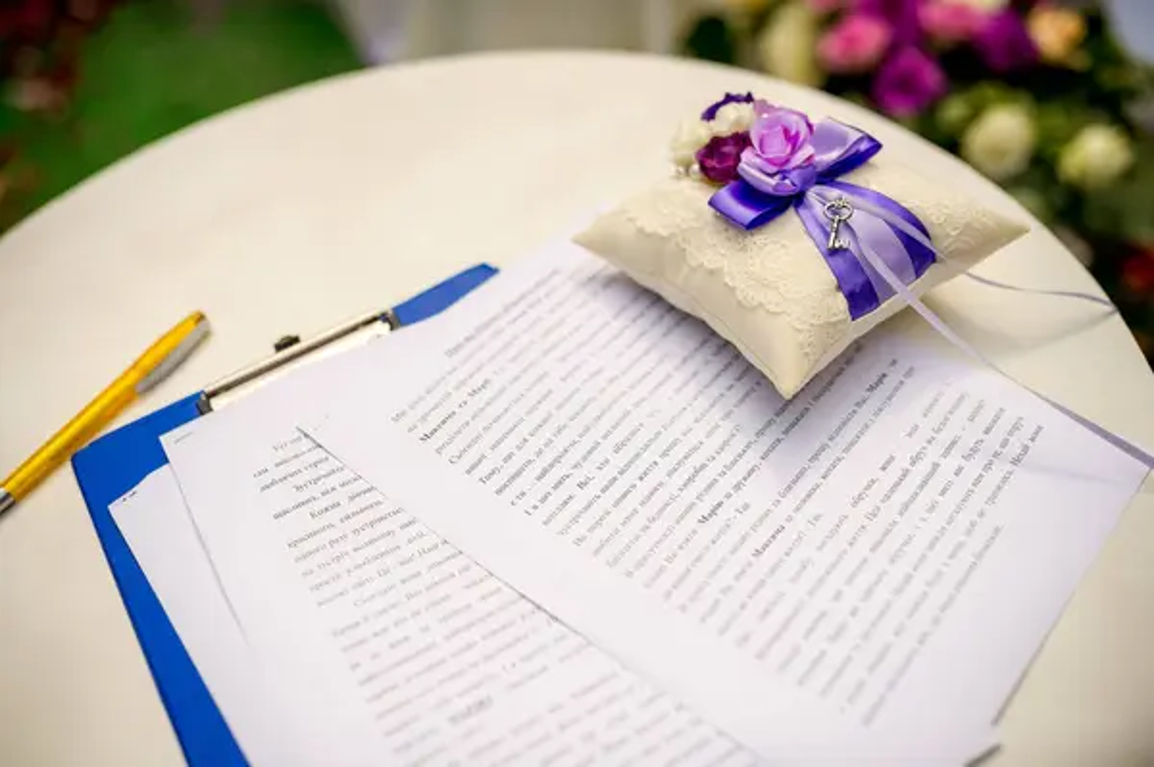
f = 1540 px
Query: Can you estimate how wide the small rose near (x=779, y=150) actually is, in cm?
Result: 3 centimeters
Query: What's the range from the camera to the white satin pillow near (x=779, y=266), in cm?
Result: 63 centimeters
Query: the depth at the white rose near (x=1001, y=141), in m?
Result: 0.96 meters
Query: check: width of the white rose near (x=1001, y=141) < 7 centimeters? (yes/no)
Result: yes
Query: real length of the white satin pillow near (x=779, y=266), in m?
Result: 0.19 meters
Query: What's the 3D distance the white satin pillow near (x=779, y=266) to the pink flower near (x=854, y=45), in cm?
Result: 44 centimeters
